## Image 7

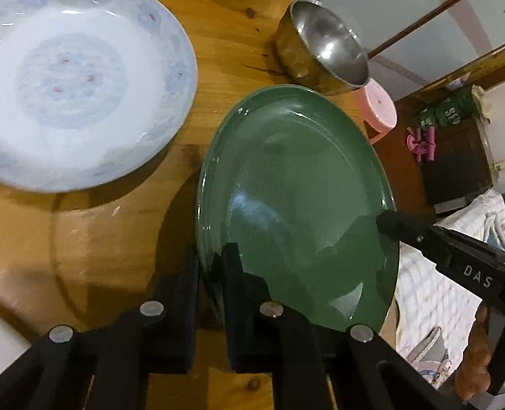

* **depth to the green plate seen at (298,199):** 0.167 m
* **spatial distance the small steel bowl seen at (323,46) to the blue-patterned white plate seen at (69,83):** 0.258 m
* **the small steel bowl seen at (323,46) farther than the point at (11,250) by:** 0.150 m
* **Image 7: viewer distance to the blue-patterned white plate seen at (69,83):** 0.160 m
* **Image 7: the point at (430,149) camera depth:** 1.791 m
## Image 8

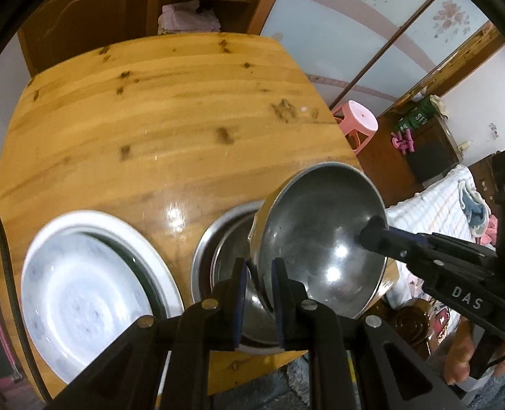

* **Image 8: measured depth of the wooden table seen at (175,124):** 0.267 m
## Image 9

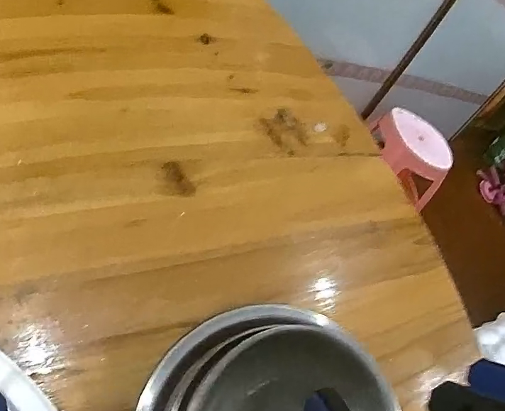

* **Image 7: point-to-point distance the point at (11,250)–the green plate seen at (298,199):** 0.177 m
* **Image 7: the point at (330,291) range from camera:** 0.173 m
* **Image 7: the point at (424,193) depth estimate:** 1.904 m
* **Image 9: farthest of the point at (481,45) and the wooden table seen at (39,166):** The point at (481,45)
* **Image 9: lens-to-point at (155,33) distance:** 0.414 m
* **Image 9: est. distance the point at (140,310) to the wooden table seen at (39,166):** 0.123 m
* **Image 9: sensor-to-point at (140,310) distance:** 0.243 m
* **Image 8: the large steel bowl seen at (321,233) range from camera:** 0.150 m
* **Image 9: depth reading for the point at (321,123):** 0.430 m
